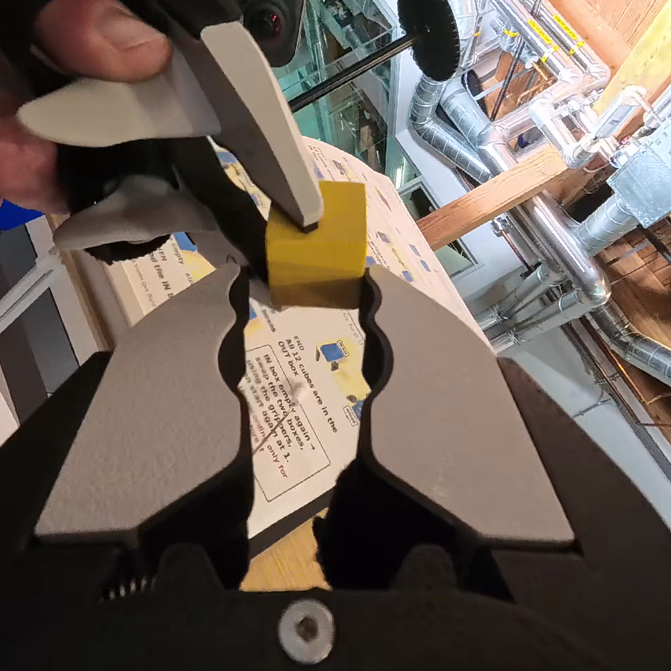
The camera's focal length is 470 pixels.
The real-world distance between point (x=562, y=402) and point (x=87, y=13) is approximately 4.909 meters.
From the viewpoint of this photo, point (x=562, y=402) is 4.497 meters away.
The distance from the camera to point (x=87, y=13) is 0.105 meters.
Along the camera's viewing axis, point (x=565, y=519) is 0.069 meters out.
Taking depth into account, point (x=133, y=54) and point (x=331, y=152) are 0.379 meters apart.
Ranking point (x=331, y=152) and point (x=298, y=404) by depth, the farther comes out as point (x=331, y=152).
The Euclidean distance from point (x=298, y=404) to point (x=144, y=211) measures 0.171 meters.
